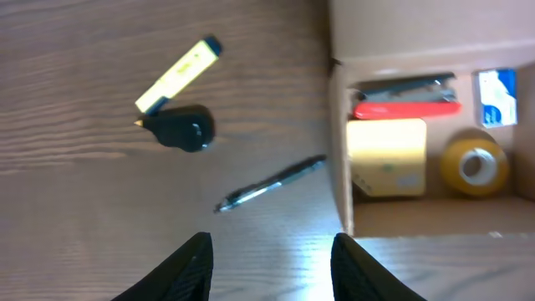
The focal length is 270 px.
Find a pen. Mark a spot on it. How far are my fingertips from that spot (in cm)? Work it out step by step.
Where the fingertips would meet: at (267, 247), depth ≈ 9.5 cm
Pen: at (269, 184), depth ≈ 31.4 cm
Ahead = object depth - fingertip depth = 31.4 - 9.5 = 21.9 cm
Right of the fingertips ≈ 0.1 cm
Down from the fingertips ≈ 0.5 cm
Distance = √(ahead² + right² + down²) = √(21.9² + 0.1² + 0.5²) = 21.9 cm
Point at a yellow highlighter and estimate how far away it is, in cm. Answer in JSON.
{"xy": [178, 74], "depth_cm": 30.4}
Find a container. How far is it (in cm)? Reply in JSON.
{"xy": [401, 33], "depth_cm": 19.7}
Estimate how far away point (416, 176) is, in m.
0.28
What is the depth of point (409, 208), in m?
0.27
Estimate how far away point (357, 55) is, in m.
0.20
